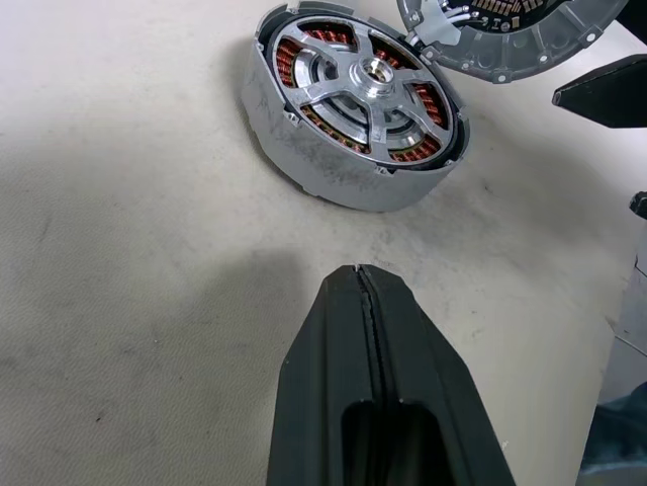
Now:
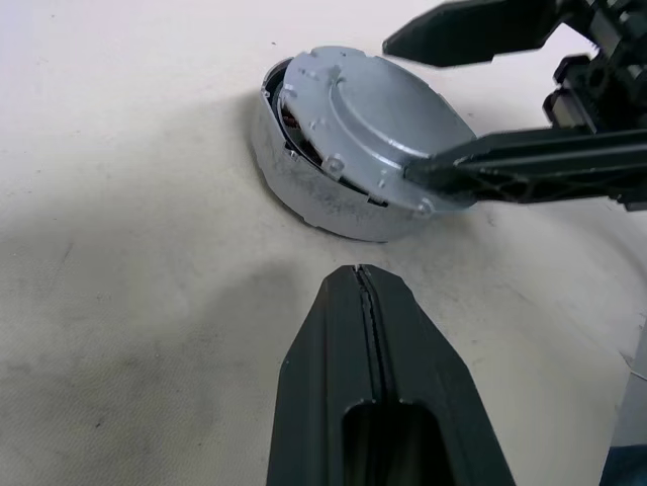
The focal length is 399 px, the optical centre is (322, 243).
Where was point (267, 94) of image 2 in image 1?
[261, 47]
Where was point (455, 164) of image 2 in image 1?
moved
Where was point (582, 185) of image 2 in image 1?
moved
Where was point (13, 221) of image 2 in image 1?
out of view
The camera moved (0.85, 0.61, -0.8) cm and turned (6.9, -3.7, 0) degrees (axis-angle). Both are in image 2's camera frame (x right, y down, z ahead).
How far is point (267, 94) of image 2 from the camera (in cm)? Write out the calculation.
Same point in image 1: (261, 47)
Lens distortion: small
With the camera's turn undone = (261, 47) rotated by (-6.9, 3.7, 0) degrees = (290, 105)
Disparity in x = 290 − 267 = 23 px
Pixels from centre = 290 − 322 = -32 px
Depth = (focal length × move right − pixels from centre × move ahead) ÷ disparity = (399 × 0.85 − (-32) × (-0.8)) ÷ 23 = (339.15 − 25.6) ÷ 23 = 313.55 ÷ 23 = 13.6 cm
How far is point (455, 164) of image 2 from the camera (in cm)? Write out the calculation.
Same point in image 1: it moved, so can't triangulate
Estimated depth ≈ 11.7 cm
